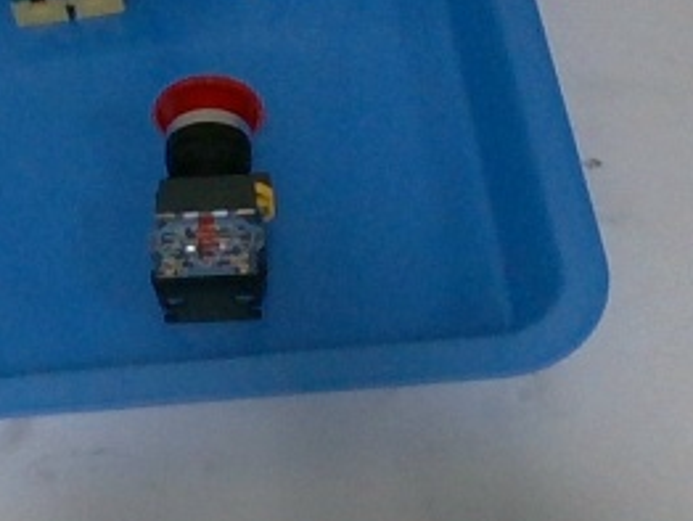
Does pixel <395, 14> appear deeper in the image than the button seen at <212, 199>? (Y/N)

Y

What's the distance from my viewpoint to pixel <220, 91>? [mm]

roughly 357 mm

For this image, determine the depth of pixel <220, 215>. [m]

roughly 0.335 m

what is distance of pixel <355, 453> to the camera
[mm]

roughly 328 mm

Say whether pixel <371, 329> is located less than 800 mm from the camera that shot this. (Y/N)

Y

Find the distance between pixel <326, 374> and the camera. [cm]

roughly 30.9 cm

